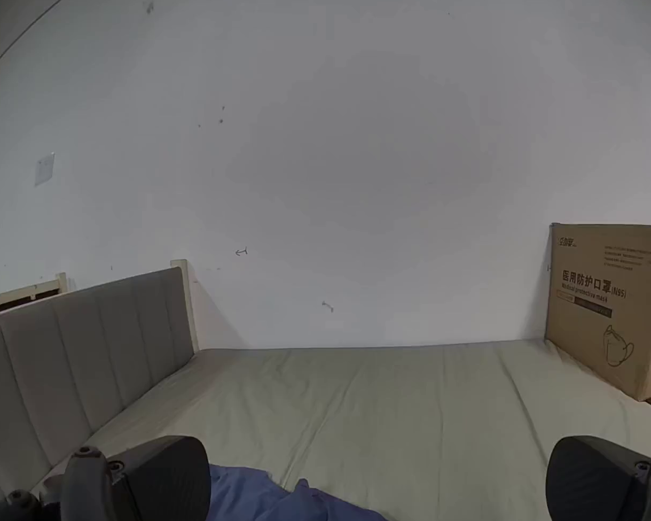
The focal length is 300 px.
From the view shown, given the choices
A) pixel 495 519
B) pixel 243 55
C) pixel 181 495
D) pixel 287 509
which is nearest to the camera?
pixel 181 495

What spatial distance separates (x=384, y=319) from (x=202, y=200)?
0.887 m

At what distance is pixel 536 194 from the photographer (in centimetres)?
102.1

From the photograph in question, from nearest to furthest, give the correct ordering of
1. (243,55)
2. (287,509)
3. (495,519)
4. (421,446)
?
(495,519)
(287,509)
(421,446)
(243,55)

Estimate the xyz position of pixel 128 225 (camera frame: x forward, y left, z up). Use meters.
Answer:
(1.257, 0.927, 0.187)

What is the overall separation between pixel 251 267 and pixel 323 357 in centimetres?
44.9

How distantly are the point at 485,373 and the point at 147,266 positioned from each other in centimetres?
143.0

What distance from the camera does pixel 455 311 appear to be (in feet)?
3.629

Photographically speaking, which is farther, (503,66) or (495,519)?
(503,66)

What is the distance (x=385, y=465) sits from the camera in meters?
0.481

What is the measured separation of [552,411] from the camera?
0.539 metres

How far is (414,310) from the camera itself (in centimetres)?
112.7

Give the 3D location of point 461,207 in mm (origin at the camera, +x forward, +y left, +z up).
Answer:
(1074, -512, 214)

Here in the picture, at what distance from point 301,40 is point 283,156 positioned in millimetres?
535

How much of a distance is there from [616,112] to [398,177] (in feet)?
3.952

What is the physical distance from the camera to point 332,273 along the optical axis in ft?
3.795

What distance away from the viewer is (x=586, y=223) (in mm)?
991

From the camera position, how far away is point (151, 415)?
2.241 feet

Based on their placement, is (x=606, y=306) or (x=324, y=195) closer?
(x=606, y=306)

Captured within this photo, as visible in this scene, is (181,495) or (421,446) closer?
(181,495)

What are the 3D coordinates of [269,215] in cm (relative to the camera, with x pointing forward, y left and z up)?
(116.9, 21.9, 17.5)

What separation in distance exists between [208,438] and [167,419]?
0.168 meters

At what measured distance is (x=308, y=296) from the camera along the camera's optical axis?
3.858 ft
